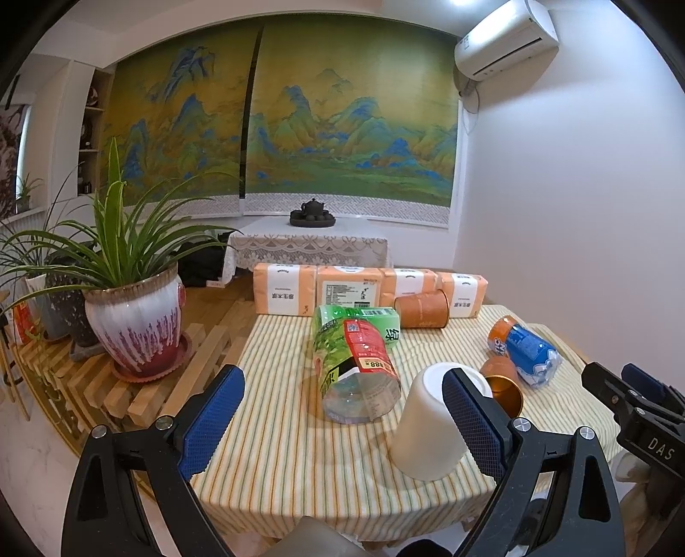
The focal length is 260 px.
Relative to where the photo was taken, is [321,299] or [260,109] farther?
[260,109]

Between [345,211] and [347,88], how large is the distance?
0.917 metres

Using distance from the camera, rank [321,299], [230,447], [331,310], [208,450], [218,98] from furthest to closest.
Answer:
[218,98] > [321,299] > [331,310] > [230,447] > [208,450]

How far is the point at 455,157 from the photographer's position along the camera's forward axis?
1.644 meters

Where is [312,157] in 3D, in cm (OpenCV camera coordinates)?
(-21.5, -91.8, 162.2)

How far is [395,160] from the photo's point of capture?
165.6 centimetres

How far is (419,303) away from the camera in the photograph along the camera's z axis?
440mm

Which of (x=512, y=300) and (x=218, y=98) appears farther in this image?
(x=218, y=98)

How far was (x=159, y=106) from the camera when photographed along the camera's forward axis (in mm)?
1288

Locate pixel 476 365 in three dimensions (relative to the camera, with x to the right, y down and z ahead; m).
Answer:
(0.208, 0.116, 0.368)

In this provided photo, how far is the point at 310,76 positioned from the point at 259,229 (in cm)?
120.1

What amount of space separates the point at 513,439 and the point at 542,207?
1382 mm

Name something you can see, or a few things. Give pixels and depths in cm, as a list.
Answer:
- potted plant (133, 326): 24.1 cm
- white cup (428, 433): 17.5 cm
- green tea bottle (355, 364): 23.8 cm

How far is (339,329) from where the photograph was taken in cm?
28.7

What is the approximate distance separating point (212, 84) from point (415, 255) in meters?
2.050

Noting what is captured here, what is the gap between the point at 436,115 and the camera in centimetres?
151.3

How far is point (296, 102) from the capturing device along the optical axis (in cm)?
144.2

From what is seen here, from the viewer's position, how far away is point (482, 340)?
0.436 metres
